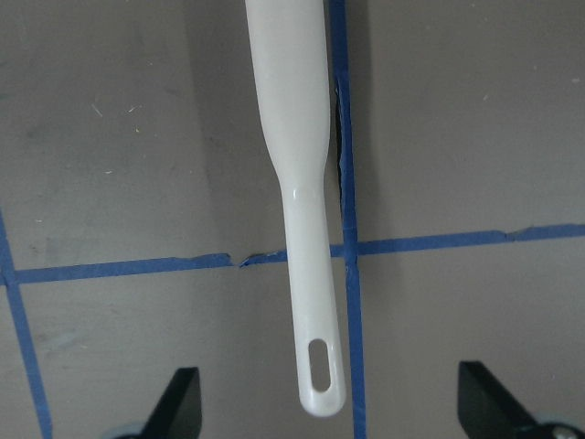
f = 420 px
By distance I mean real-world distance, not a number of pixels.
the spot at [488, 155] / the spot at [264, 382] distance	23.0 cm
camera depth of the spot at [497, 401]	11.7 cm
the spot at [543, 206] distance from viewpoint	29.5 cm
